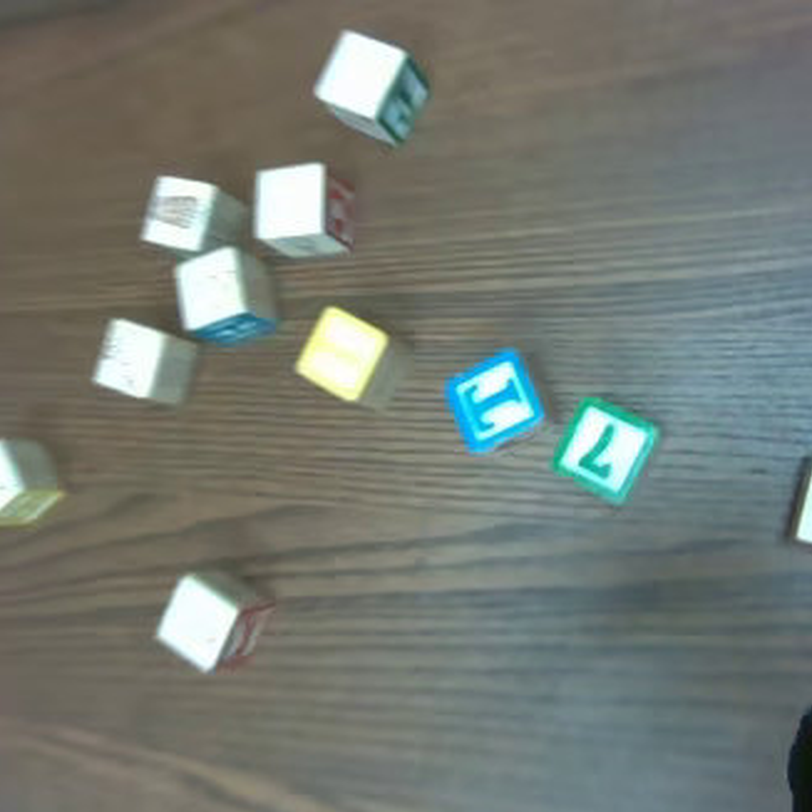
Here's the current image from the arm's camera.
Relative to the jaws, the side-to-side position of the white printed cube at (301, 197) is 4.6 cm to the left.
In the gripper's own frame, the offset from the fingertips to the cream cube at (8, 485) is 19.1 cm to the left, 10.5 cm down and 26.5 cm forward.
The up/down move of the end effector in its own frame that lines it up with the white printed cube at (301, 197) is 2.5 cm up.
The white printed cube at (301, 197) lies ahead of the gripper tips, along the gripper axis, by 27.4 cm.
